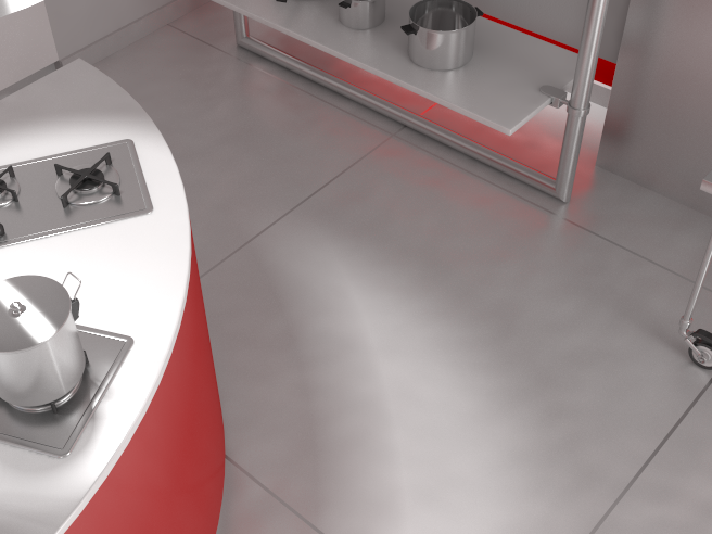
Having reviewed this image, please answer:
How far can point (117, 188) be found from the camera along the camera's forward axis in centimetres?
221

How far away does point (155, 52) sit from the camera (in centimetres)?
431

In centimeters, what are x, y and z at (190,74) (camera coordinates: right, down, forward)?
(-73, -85, 418)

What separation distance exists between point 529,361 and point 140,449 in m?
1.52

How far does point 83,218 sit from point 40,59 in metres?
2.14

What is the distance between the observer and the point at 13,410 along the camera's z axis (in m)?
1.78

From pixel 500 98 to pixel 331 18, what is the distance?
80 centimetres

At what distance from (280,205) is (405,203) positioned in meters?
0.46

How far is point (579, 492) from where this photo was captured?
2.69 m

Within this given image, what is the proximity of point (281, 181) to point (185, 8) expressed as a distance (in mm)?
1372

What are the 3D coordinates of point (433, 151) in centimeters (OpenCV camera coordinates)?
(30, -45, 377)

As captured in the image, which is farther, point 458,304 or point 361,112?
point 361,112

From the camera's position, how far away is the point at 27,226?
7.06 ft

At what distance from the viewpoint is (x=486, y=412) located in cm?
288

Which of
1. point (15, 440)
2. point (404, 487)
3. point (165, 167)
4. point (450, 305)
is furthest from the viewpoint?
point (450, 305)

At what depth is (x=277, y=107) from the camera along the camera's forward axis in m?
3.99

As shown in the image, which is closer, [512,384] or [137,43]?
[512,384]

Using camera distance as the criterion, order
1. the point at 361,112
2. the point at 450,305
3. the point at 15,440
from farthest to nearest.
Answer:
the point at 361,112, the point at 450,305, the point at 15,440

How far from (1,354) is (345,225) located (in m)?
1.94

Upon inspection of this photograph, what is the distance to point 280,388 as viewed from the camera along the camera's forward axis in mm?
2943

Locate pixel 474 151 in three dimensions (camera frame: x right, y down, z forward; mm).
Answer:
(451, -440, 3693)

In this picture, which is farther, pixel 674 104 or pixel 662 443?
pixel 674 104

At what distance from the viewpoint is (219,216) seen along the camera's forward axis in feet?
11.5
